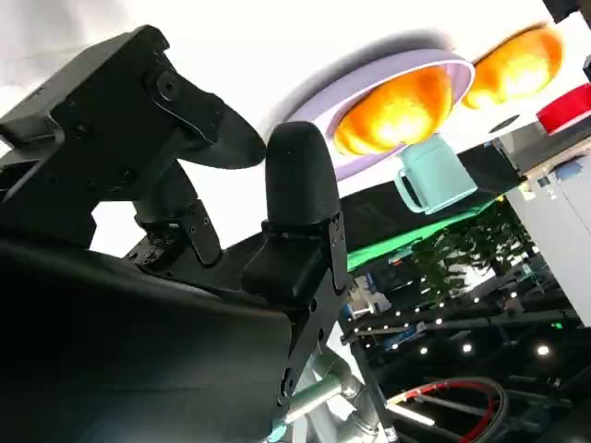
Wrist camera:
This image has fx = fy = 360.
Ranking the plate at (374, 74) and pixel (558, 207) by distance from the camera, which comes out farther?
Pixel (558, 207).
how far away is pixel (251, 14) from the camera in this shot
Approximately 16.0 cm.
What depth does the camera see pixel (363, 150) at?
Approximately 30.3 cm.
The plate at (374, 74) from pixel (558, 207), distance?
Approximately 271.8 cm.
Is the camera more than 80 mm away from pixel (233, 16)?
Yes.
